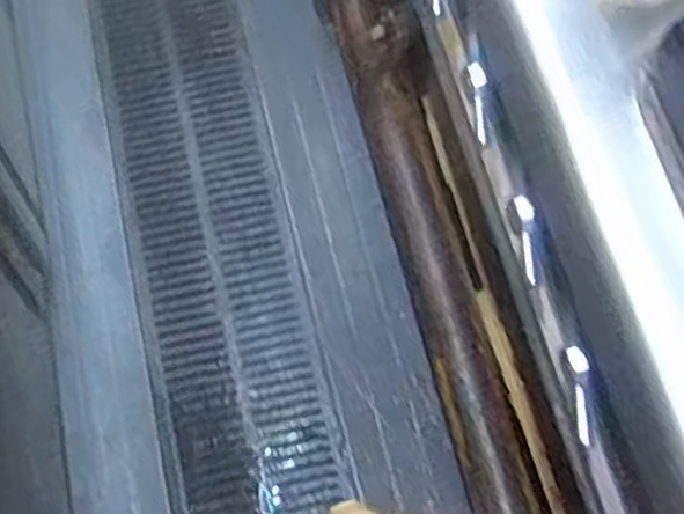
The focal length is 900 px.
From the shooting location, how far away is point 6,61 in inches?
62.74

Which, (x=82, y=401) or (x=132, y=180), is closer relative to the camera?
(x=82, y=401)

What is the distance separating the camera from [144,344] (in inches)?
61.11

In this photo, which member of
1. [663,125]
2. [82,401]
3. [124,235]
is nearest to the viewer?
[663,125]

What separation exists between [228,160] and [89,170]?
26.5 cm

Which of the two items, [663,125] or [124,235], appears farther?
[124,235]

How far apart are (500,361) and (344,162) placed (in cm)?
53.6

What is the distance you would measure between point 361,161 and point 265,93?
25.0 cm

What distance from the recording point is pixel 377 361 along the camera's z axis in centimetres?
157.1

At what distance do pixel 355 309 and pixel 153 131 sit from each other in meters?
0.538

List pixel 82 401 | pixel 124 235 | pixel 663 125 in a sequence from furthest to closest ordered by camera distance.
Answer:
pixel 124 235 → pixel 82 401 → pixel 663 125

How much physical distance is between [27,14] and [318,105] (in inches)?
23.24

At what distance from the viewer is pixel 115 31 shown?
180.9 centimetres

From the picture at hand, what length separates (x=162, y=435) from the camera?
1495 mm

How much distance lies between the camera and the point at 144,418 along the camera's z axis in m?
1.497

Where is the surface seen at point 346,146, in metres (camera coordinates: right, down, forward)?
(0.005, -0.208, 1.732)

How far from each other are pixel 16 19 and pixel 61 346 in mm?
639

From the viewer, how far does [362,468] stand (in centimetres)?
149.7

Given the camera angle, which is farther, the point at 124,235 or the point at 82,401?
the point at 124,235

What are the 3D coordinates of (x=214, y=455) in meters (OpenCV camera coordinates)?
(-0.218, 0.339, 1.500)

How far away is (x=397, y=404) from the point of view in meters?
1.540

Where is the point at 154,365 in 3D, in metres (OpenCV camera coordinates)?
(-0.329, 0.190, 1.540)

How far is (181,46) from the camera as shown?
5.982ft
